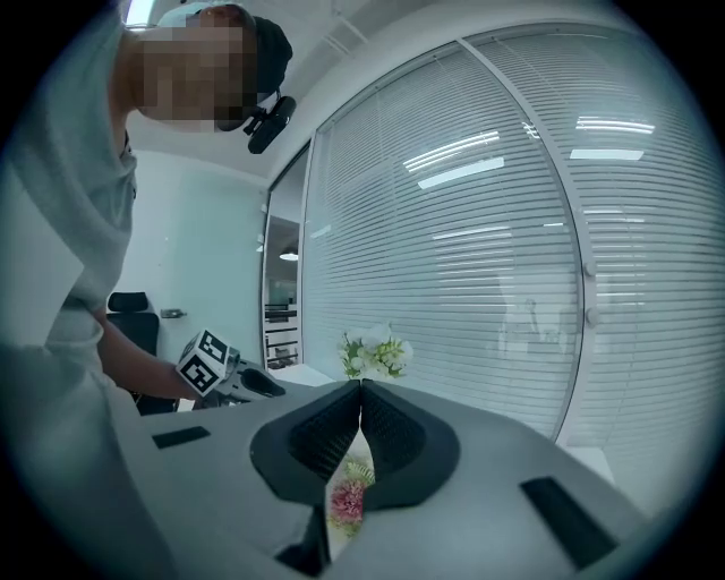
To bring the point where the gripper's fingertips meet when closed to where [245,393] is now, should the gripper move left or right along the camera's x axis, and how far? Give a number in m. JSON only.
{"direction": "left", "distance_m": 0.195}

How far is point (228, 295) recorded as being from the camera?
4.367 feet

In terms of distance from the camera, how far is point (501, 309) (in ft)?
1.14

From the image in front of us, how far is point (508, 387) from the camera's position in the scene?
31.4 cm

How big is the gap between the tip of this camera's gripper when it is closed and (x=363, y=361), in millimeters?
142

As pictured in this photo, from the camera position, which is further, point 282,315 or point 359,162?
point 282,315

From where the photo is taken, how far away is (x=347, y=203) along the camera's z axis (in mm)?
720

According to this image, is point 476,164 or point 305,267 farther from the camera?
point 305,267

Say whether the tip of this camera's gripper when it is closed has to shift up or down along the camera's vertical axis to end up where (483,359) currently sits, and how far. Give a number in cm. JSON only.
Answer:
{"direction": "down", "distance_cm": 12.3}

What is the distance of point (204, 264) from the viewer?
1179 millimetres

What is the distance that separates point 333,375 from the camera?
73.0cm

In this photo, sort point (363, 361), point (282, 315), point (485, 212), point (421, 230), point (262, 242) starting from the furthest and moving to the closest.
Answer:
point (282, 315) > point (262, 242) > point (421, 230) > point (485, 212) > point (363, 361)

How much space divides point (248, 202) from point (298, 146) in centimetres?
76.5

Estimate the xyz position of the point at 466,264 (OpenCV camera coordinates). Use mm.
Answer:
(276, -71, 409)

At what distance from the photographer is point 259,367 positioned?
1.034 feet

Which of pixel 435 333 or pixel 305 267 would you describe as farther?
pixel 305 267

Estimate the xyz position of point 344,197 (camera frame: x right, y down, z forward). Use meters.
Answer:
(-0.079, -0.437, 0.734)

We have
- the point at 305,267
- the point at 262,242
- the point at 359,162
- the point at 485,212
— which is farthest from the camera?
the point at 262,242

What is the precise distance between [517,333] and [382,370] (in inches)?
13.87

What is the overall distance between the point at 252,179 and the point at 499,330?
2287 millimetres

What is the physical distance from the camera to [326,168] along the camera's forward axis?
0.85 meters

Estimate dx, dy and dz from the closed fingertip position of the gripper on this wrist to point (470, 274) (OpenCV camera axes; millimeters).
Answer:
(291, -96, 294)

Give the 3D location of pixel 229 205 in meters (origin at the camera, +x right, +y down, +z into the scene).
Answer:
(-1.293, -0.838, 1.313)

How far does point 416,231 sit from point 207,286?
1684mm

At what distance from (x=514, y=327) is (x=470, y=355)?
0.13 m

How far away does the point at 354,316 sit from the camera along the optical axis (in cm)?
66.9

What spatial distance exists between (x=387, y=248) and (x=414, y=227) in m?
0.12
